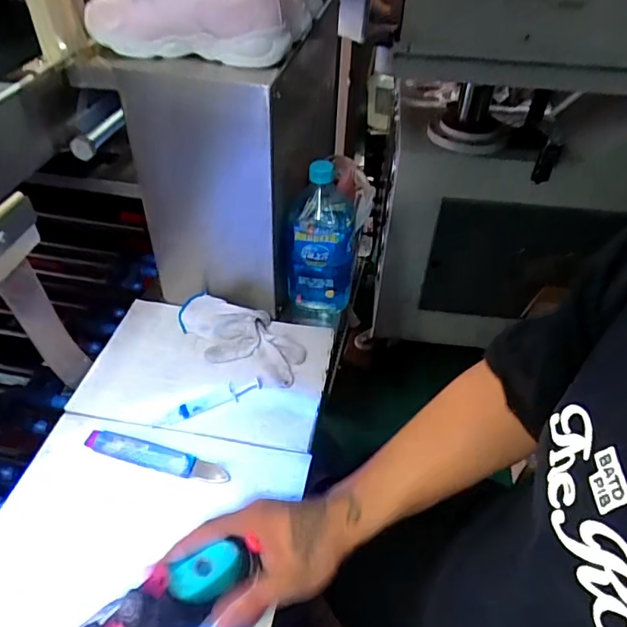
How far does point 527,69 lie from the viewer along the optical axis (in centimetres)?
84.6

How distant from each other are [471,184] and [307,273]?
64.4cm

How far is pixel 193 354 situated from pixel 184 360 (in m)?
0.015

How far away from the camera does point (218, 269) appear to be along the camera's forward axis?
0.673 m

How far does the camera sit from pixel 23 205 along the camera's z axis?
1.652 feet

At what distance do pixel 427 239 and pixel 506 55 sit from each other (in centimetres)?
54.8

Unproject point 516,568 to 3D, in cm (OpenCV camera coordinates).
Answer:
(12.5, 15.8, 31.3)

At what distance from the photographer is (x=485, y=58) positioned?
0.787 metres

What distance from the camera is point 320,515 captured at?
445 millimetres

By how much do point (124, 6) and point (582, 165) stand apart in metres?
0.963

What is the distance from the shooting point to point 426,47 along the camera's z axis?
0.768 metres

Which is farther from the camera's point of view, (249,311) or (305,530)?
(249,311)

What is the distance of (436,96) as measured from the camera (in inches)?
51.62

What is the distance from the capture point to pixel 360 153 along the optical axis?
8.056ft

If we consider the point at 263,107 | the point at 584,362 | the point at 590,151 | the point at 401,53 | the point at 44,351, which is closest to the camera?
the point at 584,362

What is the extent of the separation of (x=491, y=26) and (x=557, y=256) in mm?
683

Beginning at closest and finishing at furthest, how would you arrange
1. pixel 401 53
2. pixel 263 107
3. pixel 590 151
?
pixel 263 107
pixel 401 53
pixel 590 151

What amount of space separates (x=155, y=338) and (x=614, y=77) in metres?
0.849

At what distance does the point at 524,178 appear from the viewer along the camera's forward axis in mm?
1142

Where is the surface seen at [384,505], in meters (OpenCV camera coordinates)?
(0.062, 0.169, 0.444)

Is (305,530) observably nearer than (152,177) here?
Yes

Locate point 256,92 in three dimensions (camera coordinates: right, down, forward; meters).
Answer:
(-0.055, -0.215, 0.492)

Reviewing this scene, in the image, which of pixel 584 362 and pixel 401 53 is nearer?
pixel 584 362
